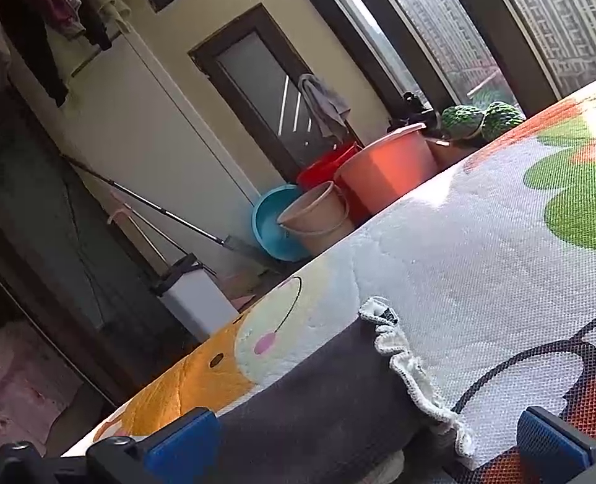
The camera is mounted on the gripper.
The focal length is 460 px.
Input: which one closer to camera, the surface at (359, 245) or the surface at (434, 346)? Use a full sentence.
Output: Of the surface at (359, 245) and the surface at (434, 346), nearest the camera position is the surface at (434, 346).
Input: which one closer to camera, the surface at (51, 374) or the surface at (109, 198)? Use a full sentence.
Output: Of the surface at (51, 374) and the surface at (109, 198), nearest the camera position is the surface at (51, 374).
Input: How far is it from the surface at (359, 245) over to the surface at (434, 346)? Use a full sentence.
Output: The real-world distance between the surface at (359, 245) and the surface at (434, 346) is approximately 0.4 feet.
Input: Camera-to-surface at (233, 122) range? Use a full sentence.
Output: Along the camera's viewing axis, the surface at (233, 122) is 7.2 feet out.
Input: Estimate the real-world distance between the surface at (233, 122) and the surface at (109, 198). Use a full sentence.
Output: The surface at (233, 122) and the surface at (109, 198) are 2.4 feet apart.
Input: How far back from the lens is the surface at (172, 82)? Use a full sentence.
Output: The distance between the camera and the surface at (172, 82) comes out to 6.9 feet.
